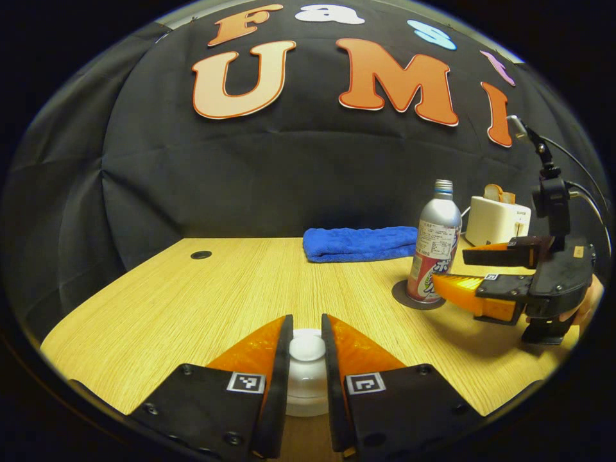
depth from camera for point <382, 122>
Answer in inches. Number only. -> 17.1
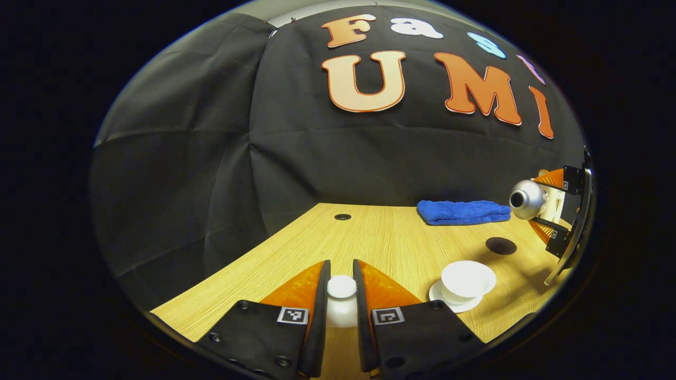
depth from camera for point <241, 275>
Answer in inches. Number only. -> 8.7
